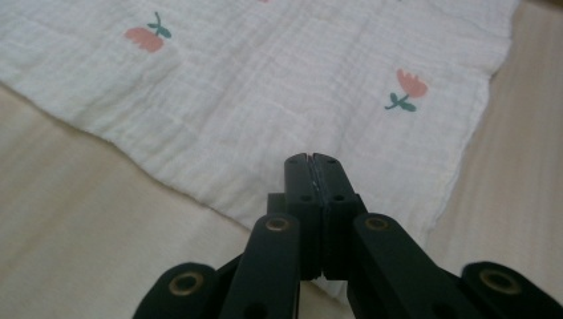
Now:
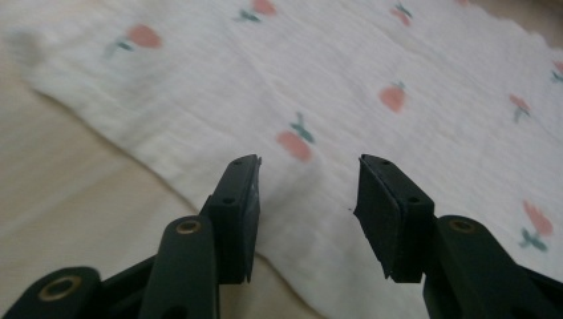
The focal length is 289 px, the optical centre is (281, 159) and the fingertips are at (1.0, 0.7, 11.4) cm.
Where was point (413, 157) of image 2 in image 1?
[279, 38]
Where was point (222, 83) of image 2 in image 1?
out of view
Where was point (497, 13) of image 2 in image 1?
out of view
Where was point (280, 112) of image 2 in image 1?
[135, 13]
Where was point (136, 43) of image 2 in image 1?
out of view
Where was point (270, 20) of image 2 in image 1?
out of view
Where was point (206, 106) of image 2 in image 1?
[51, 13]
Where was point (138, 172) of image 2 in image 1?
out of view
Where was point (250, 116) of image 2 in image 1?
[97, 16]
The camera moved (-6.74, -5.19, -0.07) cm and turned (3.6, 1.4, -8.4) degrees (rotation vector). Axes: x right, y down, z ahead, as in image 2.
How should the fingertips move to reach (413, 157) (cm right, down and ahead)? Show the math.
Same point in image 1: (279, 38)
Lens distortion: small
With the camera's turn undone = (279, 38) rotated by (-3.6, -1.4, 8.4) degrees = (288, 59)
Parallax in x = 288 - 413 = -125 px
Pixels from centre = 288 - 281 = 7 px
Depth = (focal length * move right - pixels from centre * move ahead) / parallax = (289 * (-6.74) - 7 * (-0.07)) / (-125) = (-1947.86 - (-0.49)) / (-125) = -1947.37 / (-125) = 15.6 cm
Right of the camera = (x - centre x) * depth / focal length = (413 - 281) * 15.6 / 289 = 7.1 cm
Down from the camera = (y - centre y) * depth / focal length = (157 - 159) * 15.6 / 289 = -0.1 cm
Offset = (right, down, depth) - fingertips = (7.1, -0.1, 15.6) - (1.0, 0.7, 11.4) = (6.1, -0.8, 4.2) cm
Between the fingers? no
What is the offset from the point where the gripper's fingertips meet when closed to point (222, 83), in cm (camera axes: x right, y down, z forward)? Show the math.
Same point in image 1: out of view, so can't triangulate
Depth by eye ≈ 15.1 cm
Right of the camera = (x - centre x) * depth / focal length = (222 - 281) * 15.1 / 289 = -3.1 cm
Down from the camera = (y - centre y) * depth / focal length = (83 - 159) * 15.1 / 289 = -4.0 cm
Offset = (right, down, depth) - fingertips = (-3.1, -4.0, 15.1) - (1.0, 0.7, 11.4) = (-4.1, -4.7, 3.7) cm
Between the fingers? no
